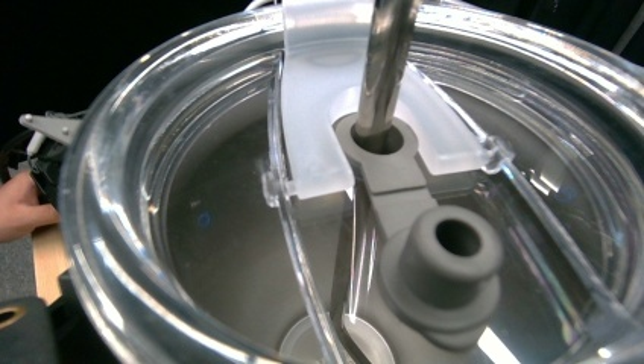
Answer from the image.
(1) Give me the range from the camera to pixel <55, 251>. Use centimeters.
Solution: Roughly 39.6 cm.
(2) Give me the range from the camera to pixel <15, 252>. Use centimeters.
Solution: Roughly 106.4 cm.
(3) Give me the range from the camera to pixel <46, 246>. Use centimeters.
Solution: Roughly 40.0 cm.
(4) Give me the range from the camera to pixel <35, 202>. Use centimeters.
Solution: Roughly 37.8 cm.
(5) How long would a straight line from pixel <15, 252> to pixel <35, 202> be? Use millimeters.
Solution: It comes to 974 mm.
